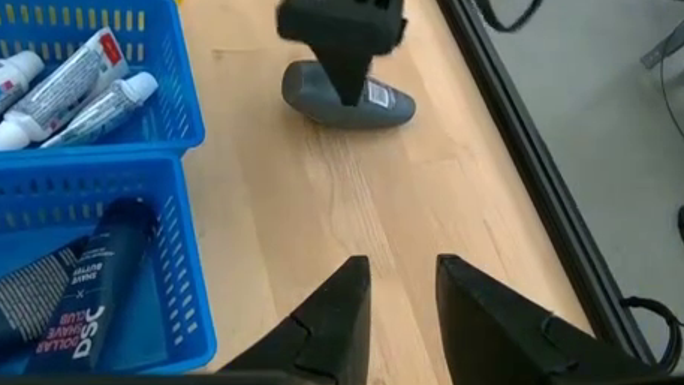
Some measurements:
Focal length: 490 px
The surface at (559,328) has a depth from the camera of 69 millimeters.
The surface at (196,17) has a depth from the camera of 384 millimeters.
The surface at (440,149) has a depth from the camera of 417 millimeters.
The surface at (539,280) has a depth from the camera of 391 millimeters.
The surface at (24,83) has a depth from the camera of 288 millimeters.
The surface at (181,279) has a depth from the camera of 252 millimeters.
